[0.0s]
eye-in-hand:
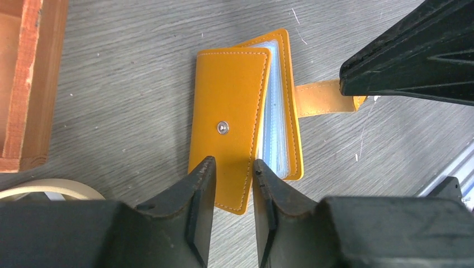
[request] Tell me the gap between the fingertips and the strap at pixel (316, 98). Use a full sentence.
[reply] Distance from the claw tips to the strap at pixel (316, 98) is estimated at 2.7 in.
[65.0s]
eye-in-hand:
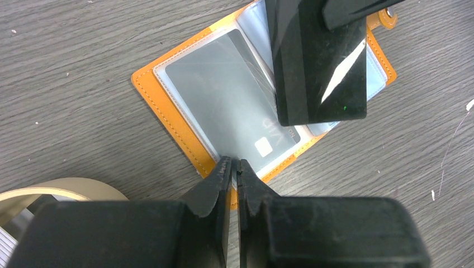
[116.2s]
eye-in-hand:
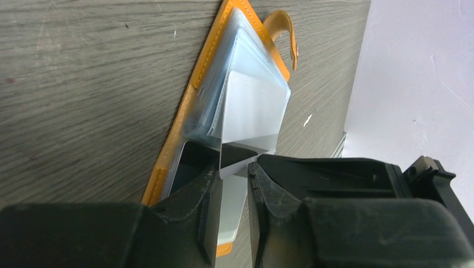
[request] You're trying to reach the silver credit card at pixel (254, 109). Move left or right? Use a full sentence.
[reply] To line up with the silver credit card at pixel (254, 109), the gripper must shift right.
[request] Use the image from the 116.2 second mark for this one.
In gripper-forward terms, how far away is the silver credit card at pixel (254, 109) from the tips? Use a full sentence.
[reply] The axial distance from the jaws to the silver credit card at pixel (254, 109) is 1.2 in.
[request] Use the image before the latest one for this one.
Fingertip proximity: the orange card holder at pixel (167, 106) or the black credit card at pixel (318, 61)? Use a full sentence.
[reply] Between the orange card holder at pixel (167, 106) and the black credit card at pixel (318, 61), the end effector is closest to the orange card holder.
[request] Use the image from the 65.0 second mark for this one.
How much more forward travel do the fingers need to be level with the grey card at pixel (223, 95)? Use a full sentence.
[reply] In the gripper's forward direction, the gap from the tips to the grey card at pixel (223, 95) measures 1.3 in.
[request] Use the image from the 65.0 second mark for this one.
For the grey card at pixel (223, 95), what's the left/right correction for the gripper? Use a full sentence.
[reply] Taken left-right from the claw, the grey card at pixel (223, 95) is located 0.2 in to the left.
